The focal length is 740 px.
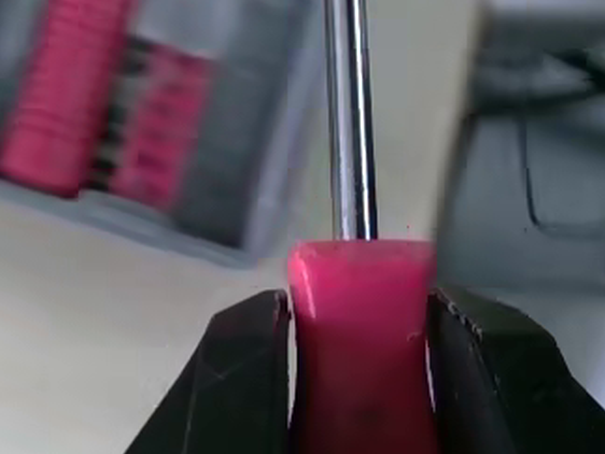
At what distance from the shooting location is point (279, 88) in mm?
226

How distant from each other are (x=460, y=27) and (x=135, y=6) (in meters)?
0.121

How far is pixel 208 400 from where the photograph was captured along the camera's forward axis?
0.071 metres

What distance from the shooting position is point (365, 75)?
4.18 inches

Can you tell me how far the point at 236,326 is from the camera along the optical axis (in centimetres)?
8.5

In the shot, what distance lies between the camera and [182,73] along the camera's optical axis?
0.720 ft

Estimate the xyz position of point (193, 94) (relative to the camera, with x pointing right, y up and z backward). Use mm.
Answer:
(-33, 39, -222)

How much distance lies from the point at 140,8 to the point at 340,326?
0.157 metres

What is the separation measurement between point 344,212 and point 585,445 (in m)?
0.052

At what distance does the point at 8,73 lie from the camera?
20.8 centimetres

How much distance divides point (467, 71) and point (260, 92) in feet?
0.283

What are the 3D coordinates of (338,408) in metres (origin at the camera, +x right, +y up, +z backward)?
(0.004, -0.020, -0.082)

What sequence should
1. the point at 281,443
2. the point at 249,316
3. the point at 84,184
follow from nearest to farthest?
the point at 281,443, the point at 249,316, the point at 84,184

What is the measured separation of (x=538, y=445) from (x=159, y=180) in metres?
0.167

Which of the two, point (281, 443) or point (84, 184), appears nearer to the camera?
point (281, 443)

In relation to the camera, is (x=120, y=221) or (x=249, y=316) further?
(x=120, y=221)

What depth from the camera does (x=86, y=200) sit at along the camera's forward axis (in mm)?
205

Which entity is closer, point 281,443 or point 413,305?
point 281,443

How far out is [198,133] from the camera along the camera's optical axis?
0.222m

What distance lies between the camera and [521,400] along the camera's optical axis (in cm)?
6.8

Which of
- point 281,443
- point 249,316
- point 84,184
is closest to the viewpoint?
point 281,443

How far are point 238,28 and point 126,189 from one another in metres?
0.063

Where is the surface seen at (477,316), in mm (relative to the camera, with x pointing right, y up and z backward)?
(19, -10, -82)
